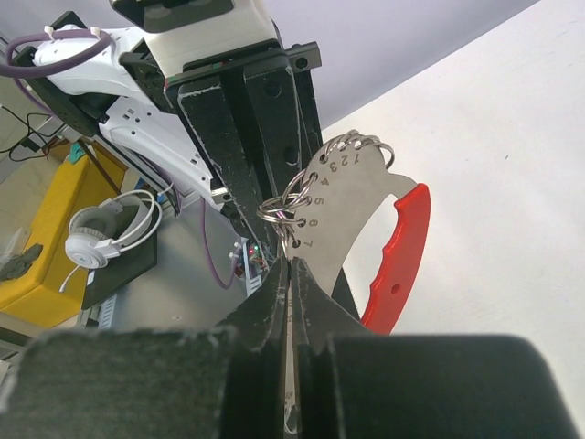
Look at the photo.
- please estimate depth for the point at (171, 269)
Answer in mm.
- 728 millimeters.
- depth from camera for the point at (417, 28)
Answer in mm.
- 712 millimeters.
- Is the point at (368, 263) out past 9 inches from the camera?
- Yes.
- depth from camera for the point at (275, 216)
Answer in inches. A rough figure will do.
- 6 inches.
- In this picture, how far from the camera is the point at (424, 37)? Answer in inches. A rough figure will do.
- 29 inches.
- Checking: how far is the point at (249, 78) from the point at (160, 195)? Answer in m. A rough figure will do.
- 0.75 meters.
